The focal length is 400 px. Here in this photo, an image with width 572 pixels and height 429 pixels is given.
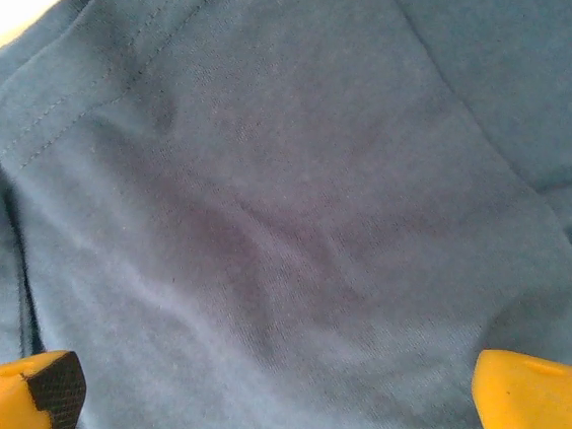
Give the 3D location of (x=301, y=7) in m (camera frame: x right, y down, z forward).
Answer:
(0.004, -0.054, 0.105)

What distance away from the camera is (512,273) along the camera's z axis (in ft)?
0.364

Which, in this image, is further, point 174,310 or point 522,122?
point 174,310

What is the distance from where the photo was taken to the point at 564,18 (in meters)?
0.096

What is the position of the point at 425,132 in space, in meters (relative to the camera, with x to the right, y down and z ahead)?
(0.037, -0.022, 0.107)

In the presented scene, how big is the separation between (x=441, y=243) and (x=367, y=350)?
40mm

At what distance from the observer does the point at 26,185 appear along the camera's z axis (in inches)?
5.19

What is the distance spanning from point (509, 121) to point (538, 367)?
59 mm

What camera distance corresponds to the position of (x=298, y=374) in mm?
130

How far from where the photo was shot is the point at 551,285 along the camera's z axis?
0.110m

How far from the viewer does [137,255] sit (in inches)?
5.13

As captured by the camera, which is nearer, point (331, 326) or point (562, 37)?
point (562, 37)

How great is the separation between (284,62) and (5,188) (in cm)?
10.4

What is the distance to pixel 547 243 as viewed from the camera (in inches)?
4.24

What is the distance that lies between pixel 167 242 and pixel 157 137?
33mm

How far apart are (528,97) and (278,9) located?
0.068 m

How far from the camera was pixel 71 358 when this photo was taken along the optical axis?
89 millimetres

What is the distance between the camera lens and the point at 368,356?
124mm

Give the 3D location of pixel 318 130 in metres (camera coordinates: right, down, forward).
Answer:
(0.009, -0.023, 0.112)

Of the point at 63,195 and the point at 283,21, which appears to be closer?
the point at 283,21

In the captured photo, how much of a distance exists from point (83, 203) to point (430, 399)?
0.127 meters
